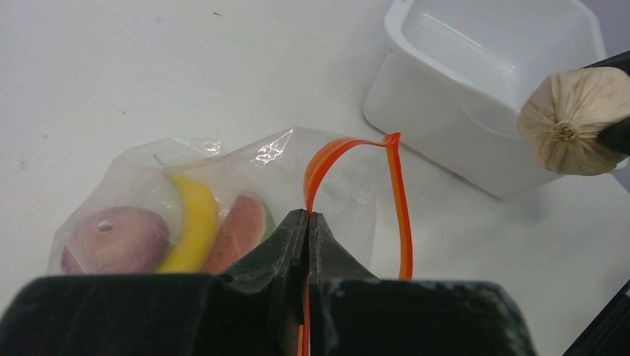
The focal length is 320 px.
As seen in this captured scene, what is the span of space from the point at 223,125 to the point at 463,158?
12.26 inches

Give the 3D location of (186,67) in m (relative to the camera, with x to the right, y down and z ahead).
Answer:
(-0.175, -0.151, 0.421)

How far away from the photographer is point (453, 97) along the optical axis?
35.5 centimetres

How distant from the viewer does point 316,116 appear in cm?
44.8

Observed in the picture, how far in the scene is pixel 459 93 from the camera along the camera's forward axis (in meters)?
0.35

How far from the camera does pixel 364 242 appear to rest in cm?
37.2

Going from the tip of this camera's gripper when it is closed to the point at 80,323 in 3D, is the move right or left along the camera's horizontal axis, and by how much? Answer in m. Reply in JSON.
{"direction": "left", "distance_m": 0.018}

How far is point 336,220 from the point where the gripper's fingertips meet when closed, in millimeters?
227

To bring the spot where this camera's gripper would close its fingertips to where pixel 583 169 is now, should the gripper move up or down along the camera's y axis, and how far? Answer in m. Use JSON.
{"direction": "up", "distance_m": 0.022}

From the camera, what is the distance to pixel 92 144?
334 millimetres

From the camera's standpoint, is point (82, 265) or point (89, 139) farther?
point (89, 139)

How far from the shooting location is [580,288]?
0.44 meters

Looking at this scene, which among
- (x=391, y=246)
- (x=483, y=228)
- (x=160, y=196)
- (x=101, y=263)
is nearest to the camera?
(x=101, y=263)

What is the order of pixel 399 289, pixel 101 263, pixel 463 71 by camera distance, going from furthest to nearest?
pixel 463 71 > pixel 101 263 > pixel 399 289

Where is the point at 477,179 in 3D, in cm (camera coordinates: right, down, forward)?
(22.1, -0.3, 44.9)

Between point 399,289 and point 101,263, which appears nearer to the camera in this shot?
point 399,289

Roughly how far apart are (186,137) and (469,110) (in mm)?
323

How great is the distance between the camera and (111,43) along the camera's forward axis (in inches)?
15.86

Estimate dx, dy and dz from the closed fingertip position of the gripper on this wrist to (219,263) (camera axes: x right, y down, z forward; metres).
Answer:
(-0.089, 0.061, 0.153)

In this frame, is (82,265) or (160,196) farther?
(160,196)

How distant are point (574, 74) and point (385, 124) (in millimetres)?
300

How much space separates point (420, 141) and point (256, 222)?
0.24m

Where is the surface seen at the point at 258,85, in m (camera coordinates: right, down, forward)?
(-0.083, -0.132, 0.443)

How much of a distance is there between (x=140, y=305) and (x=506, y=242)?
1.622ft

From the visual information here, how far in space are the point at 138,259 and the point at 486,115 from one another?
14.59 inches

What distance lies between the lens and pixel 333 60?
515 mm

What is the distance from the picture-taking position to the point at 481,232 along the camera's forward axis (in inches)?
17.04
